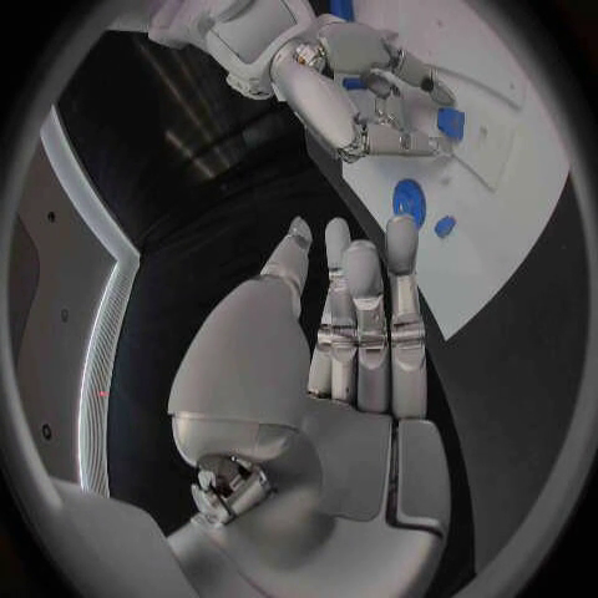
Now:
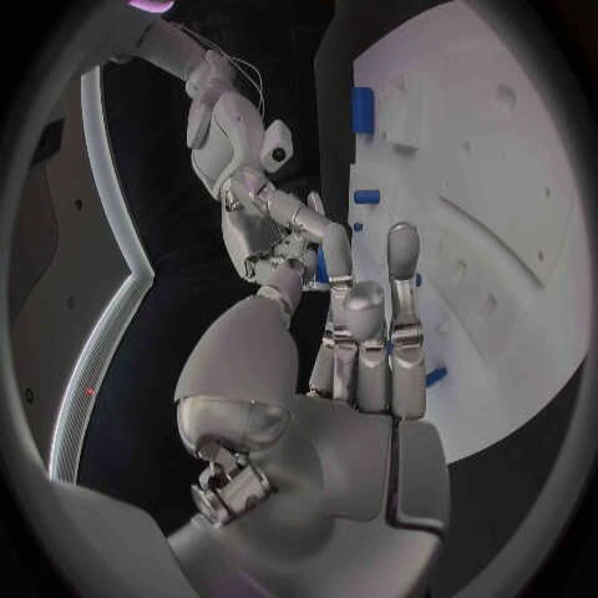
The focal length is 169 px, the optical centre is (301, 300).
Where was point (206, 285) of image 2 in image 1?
[194, 246]
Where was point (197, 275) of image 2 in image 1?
[183, 240]
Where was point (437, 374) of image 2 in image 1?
[447, 217]
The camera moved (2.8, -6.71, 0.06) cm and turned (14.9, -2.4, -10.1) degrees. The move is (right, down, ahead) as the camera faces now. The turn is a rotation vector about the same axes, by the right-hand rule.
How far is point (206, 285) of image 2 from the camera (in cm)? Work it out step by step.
In image 1: (194, 246)
Lens distortion: too large to triangulate
Estimated depth ≈ 112.1 cm
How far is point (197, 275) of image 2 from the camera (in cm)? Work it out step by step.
In image 1: (183, 240)
Lens distortion: too large to triangulate
Estimated depth ≈ 121.6 cm
